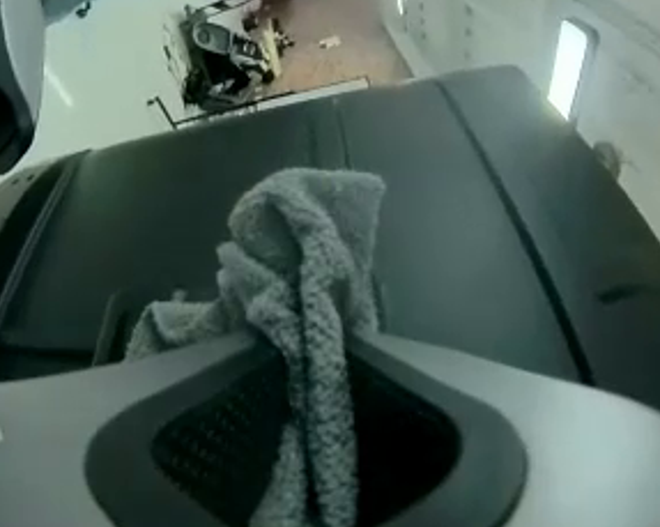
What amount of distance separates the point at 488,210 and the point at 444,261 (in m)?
0.055

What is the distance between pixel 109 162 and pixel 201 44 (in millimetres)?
3482

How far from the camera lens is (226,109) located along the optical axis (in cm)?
322.2

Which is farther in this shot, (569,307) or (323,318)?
(569,307)

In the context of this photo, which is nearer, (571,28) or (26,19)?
(26,19)

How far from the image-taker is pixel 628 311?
0.192 metres

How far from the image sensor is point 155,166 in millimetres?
337

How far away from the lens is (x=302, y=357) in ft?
0.324

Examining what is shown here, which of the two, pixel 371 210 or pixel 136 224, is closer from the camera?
pixel 371 210

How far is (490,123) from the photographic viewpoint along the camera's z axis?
0.290 m

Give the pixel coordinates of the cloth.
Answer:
(307, 350)

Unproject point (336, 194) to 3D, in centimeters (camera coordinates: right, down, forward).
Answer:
(0.2, -2.3, 11.4)

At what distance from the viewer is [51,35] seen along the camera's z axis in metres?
1.324

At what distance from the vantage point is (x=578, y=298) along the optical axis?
0.655 feet

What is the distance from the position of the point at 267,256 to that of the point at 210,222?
0.623 ft

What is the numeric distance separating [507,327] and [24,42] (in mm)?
248

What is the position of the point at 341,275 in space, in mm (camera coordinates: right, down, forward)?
(3, 4, 106)

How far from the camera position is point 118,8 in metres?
1.842
